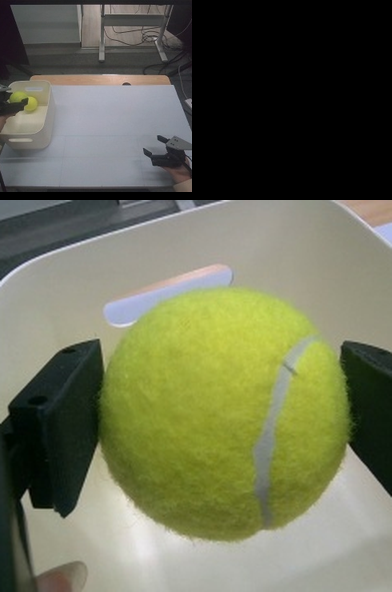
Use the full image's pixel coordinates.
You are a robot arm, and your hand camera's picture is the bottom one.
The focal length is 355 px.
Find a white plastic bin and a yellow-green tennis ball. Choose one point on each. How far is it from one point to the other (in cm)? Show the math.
White plastic bin: at (381, 274), depth: about 16.5 cm
Yellow-green tennis ball: at (222, 418), depth: about 8.2 cm
Gap across the image: about 10.2 cm
Depth gap = 16.5 - 8.2 = 8.3 cm
Total distance = sqrt(gap across the image^2 + depth gap^2) = sqrt(10.2^2 + 8.3^2) = 13.2 cm
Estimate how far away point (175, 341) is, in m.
0.088
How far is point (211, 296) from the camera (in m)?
0.093
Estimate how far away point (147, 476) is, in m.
0.091
